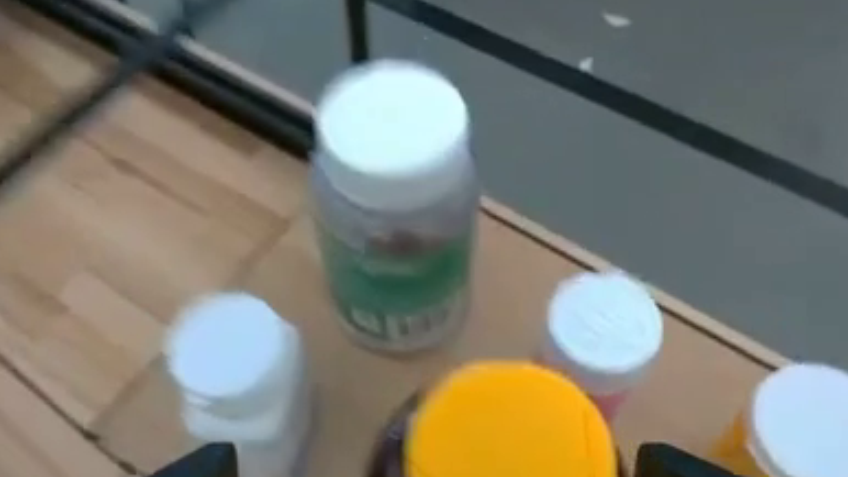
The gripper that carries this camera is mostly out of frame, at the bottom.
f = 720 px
Operator: Identify whether the yellow lid @ (x=510, y=475) is left or right of the gripper in the image.
Robot: Right.
Operator: how far away is the yellow lid @ (x=510, y=475) from the camera in this shot
Robot: Approximately 0.154 metres.
Operator: What vertical correction in the tool frame aligns the tool tip with the yellow lid @ (x=510, y=475)?
Robot: 0.024 metres down.
